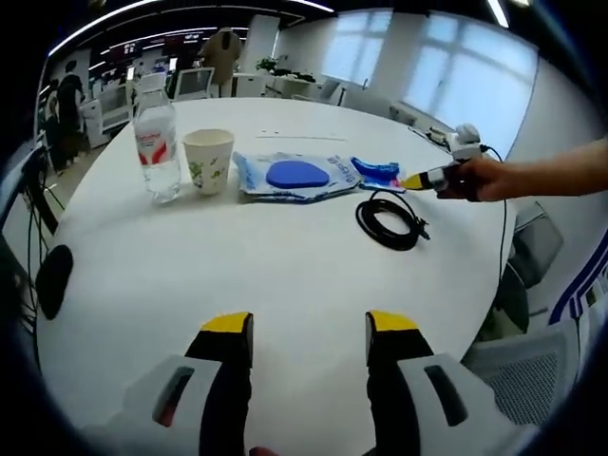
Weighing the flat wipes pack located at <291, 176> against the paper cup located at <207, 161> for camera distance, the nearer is the paper cup.
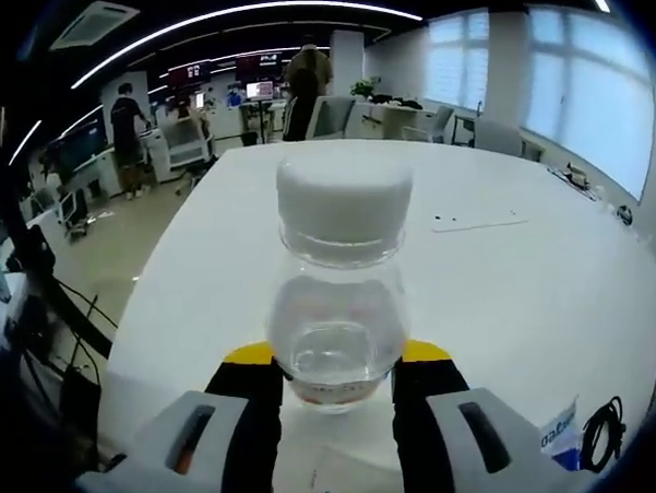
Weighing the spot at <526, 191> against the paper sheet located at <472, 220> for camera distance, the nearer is the paper sheet located at <472, 220>.
